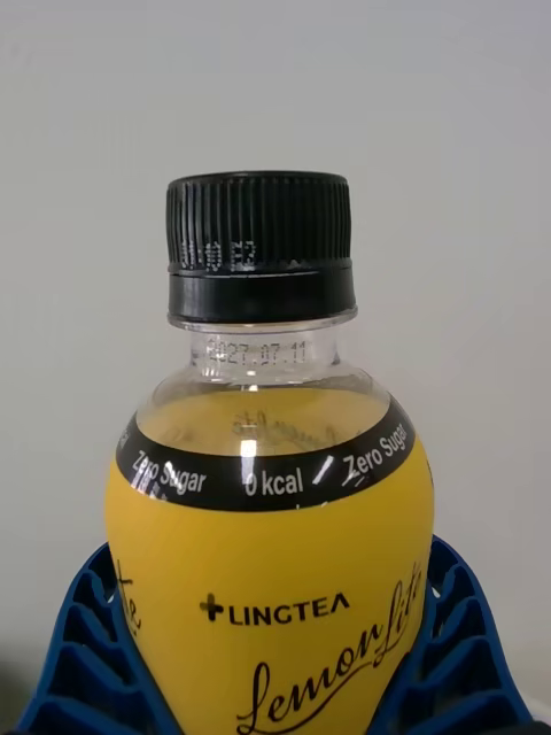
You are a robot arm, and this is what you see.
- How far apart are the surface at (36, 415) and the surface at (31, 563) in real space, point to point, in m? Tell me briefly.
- approx 0.114m
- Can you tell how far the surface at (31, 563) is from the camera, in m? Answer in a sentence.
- I'd say 0.330m.
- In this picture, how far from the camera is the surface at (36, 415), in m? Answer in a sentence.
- It's roughly 0.312m from the lens.
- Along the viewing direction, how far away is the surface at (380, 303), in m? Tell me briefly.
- About 0.275m.
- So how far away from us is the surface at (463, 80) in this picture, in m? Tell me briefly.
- 0.249m from the camera.
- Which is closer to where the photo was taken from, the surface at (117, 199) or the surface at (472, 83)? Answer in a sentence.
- I'd say the surface at (472, 83).
